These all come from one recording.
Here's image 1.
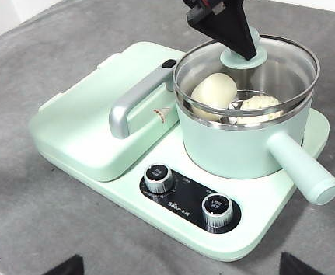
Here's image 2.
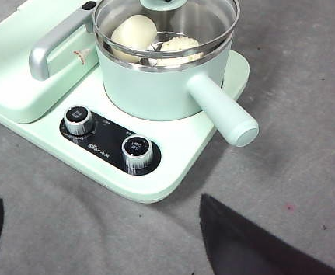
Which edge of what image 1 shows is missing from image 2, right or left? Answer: left
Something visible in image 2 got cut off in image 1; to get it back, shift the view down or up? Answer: down
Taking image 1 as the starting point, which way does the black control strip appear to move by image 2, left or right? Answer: left
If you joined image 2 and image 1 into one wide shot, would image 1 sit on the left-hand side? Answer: yes
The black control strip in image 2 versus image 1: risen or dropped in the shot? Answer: risen
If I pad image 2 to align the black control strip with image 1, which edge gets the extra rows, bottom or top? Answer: top
